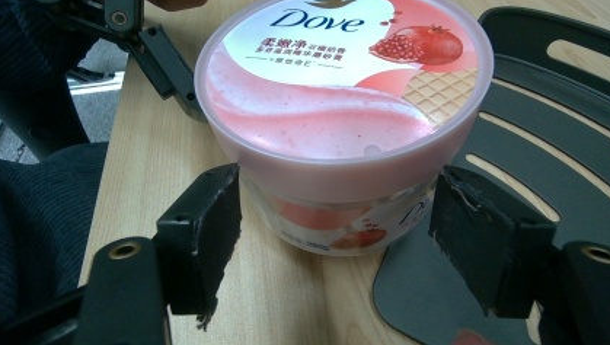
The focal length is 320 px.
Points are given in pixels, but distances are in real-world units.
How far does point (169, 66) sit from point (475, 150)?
175 millimetres

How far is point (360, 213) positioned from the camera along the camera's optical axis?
8.6 cm

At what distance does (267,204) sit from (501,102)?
0.647ft

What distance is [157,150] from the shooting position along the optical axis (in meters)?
0.202

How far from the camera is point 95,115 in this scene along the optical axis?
1.049 meters

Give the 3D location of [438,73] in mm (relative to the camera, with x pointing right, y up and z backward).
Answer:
(35, 26, -82)

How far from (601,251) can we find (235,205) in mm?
80

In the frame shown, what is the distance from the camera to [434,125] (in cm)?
7.4

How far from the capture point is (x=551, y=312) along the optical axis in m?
0.062

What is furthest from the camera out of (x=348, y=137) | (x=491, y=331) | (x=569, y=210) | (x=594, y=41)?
(x=594, y=41)

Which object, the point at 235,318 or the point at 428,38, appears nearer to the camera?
the point at 428,38

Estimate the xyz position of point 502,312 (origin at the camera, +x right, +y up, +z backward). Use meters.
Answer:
(0.044, -0.031, -0.069)

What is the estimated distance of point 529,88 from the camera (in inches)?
8.77

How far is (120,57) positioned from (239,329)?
1363 mm

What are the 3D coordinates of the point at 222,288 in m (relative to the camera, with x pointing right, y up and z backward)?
(-0.040, -0.056, -0.152)

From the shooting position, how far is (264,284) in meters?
0.152

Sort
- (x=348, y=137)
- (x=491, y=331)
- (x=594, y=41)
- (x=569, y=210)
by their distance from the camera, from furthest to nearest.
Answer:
1. (x=594, y=41)
2. (x=569, y=210)
3. (x=491, y=331)
4. (x=348, y=137)

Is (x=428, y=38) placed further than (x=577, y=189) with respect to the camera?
No

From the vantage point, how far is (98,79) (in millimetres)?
1136

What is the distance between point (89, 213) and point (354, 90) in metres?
0.200

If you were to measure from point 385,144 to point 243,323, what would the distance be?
11.2 centimetres

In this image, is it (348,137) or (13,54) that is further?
(13,54)

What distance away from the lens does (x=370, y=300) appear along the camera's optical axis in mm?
147
